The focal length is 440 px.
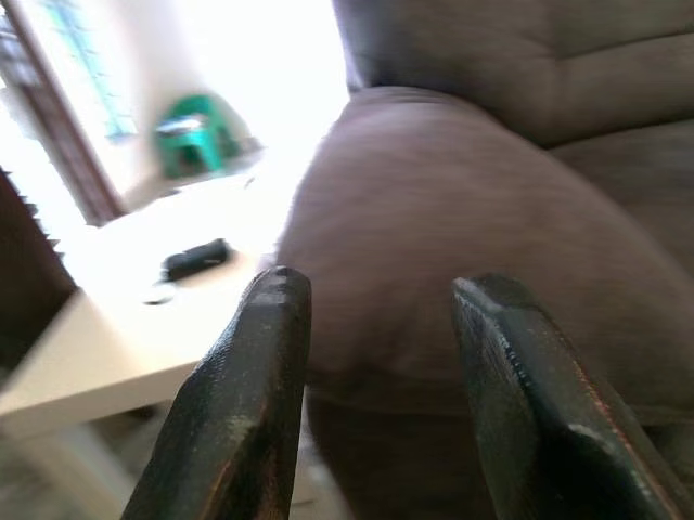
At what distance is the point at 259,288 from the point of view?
8.2cm

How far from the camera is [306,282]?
3.57 inches

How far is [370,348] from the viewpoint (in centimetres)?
19.8

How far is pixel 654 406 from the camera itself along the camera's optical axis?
0.210 m

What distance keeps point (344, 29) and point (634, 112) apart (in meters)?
0.550

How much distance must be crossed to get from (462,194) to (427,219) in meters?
0.032

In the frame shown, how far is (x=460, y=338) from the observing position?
0.311 feet

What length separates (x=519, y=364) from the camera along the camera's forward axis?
64mm

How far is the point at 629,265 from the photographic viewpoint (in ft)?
0.722

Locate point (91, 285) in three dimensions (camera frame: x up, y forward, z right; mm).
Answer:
(-56, 799, -477)

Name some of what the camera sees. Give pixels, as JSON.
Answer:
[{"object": "green stool", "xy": [192, 135]}]

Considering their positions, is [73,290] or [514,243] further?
[73,290]

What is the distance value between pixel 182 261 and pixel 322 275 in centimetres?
58.4

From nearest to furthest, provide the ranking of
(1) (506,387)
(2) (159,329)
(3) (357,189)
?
1. (1) (506,387)
2. (3) (357,189)
3. (2) (159,329)

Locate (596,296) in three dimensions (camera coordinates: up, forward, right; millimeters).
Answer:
(-19, 202, 115)

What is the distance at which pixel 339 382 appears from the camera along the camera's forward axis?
0.209 m

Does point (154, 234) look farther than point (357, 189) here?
Yes

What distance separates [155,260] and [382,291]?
728mm
